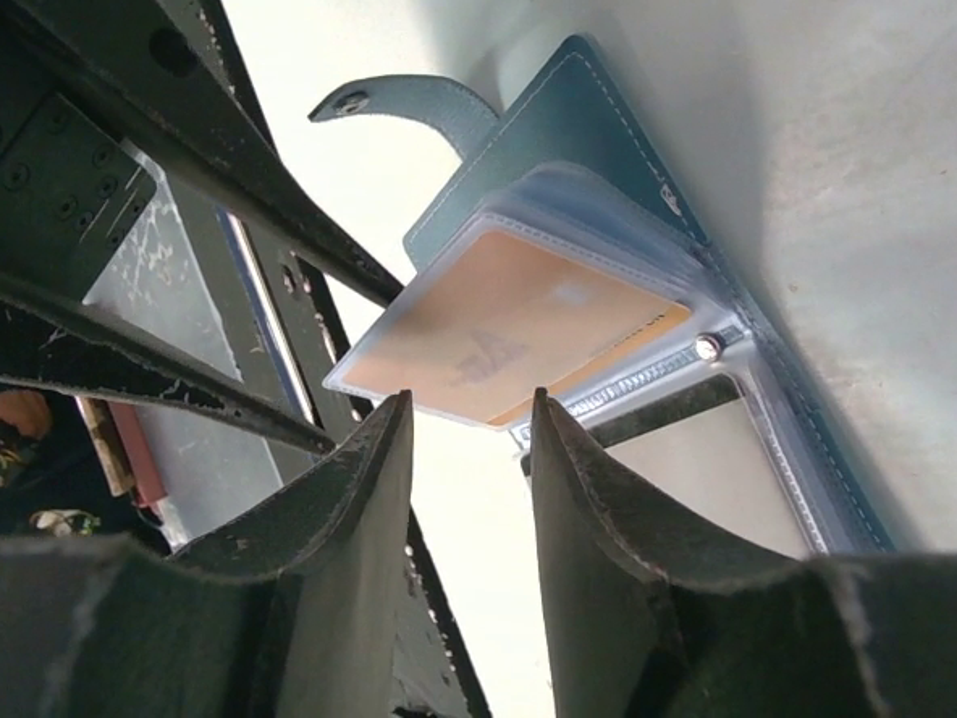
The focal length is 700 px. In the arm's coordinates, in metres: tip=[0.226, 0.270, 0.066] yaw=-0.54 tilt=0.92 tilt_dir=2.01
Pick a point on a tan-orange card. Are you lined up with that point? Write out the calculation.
Tan-orange card: pixel (526, 320)
Where the gripper would land if lowered straight down: (582, 356)
Offset right in the image ≈ -0.006 m
Offset up in the image ≈ 0.012 m
Image right, in the arm's axes = (cos(yaw), sin(yaw)) = (cos(-0.54), sin(-0.54)) = (0.858, -0.514)
Image up, in the arm's axes = (-sin(yaw), cos(yaw)) = (0.514, 0.858)
Move = offset right × image right + offset up × image up = -0.006 × (0.858, -0.514) + 0.012 × (0.514, 0.858) = (0.001, 0.013) m
Goal = tip + move = (0.226, 0.270) + (0.001, 0.013) = (0.227, 0.283) m
Length of the move = √(0.001² + 0.013²) = 0.013 m
Lined up (within 0.02 m)? 0.013 < 0.02, so yes
